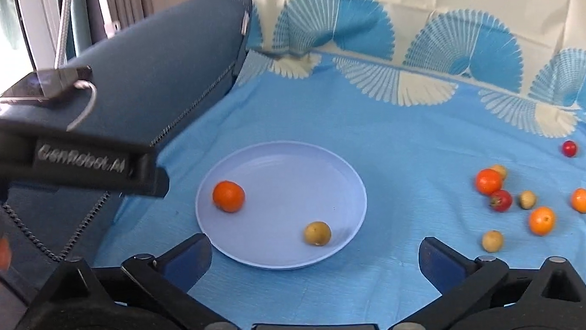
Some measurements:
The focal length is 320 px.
Input: Any idea how wide the pale blue plate is?
[A] 35.6 centimeters [B] 19.1 centimeters
Output: [B] 19.1 centimeters
Input: Compute the depth of the red fruit located at (500, 199) in camera coordinates.
[A] 19.8 centimeters [B] 35.7 centimeters
Output: [B] 35.7 centimeters
